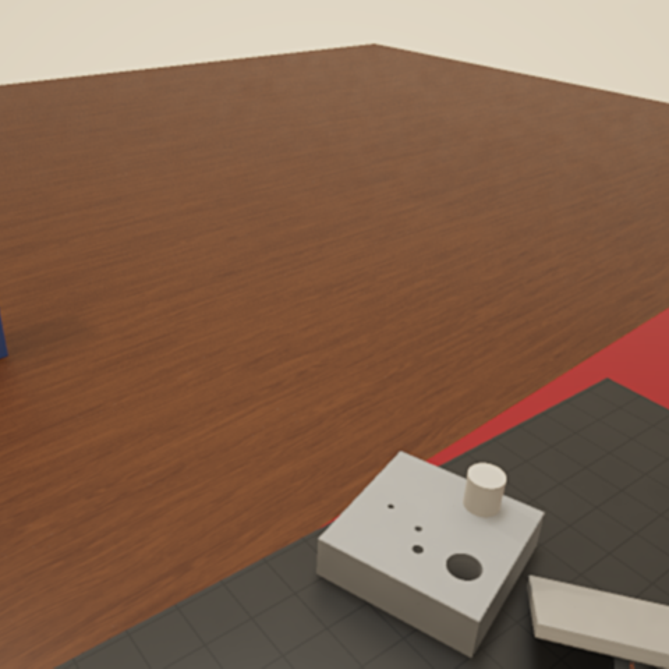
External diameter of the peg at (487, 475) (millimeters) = 22
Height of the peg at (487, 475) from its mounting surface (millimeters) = 22
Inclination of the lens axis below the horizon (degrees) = 30
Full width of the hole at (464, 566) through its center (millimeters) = 20
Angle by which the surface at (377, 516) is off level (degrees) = 0
